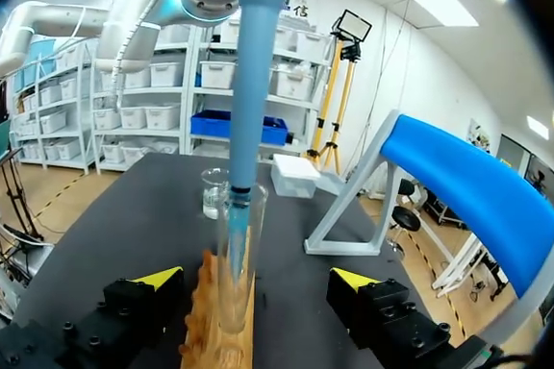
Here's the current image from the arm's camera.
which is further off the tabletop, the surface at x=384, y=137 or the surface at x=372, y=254 It's the surface at x=384, y=137.
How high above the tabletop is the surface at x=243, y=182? Its height is 8.5 in.
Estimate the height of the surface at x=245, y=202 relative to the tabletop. It's 8.2 in up.
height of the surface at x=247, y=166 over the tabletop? It's 8.8 in up.
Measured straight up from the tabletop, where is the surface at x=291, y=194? Its height is 0.0 in.
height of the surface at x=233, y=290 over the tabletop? It's 5.8 in up.
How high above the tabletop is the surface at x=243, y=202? Its height is 8.2 in.
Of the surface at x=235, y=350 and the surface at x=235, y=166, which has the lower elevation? The surface at x=235, y=350 is lower.
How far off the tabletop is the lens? The camera is at 9.9 in.
